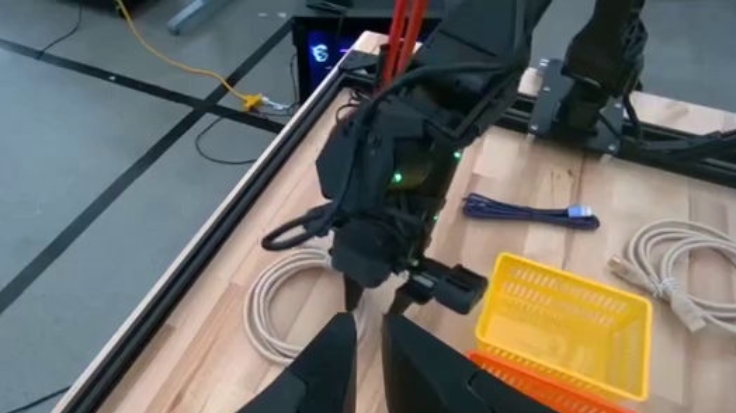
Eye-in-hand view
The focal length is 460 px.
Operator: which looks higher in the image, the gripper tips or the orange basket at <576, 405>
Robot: The gripper tips
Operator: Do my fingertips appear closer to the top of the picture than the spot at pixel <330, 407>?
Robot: Yes
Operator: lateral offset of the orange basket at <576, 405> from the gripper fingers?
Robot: Right: 20.8 cm
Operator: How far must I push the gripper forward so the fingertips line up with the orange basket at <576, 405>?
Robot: Approximately 23.7 cm
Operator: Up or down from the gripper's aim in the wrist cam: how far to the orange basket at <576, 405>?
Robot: Down: 20.5 cm
